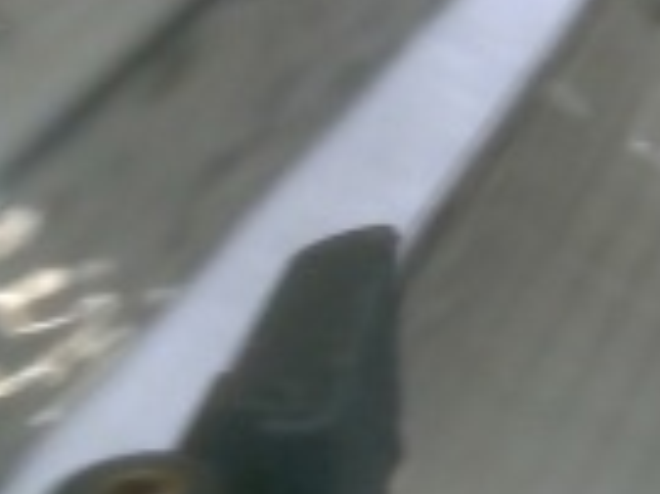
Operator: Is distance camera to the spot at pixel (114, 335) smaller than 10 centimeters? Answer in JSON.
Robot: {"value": false}
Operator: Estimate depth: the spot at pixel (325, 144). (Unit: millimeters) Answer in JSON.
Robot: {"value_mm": 240}
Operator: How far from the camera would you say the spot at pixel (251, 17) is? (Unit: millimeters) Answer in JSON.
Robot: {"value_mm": 178}
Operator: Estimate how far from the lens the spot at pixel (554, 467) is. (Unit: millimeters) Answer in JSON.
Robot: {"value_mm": 209}
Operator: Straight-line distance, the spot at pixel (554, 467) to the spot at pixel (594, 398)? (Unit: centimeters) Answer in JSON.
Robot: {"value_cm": 1.7}
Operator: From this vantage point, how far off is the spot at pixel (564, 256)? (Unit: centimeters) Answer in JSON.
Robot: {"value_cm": 23.0}
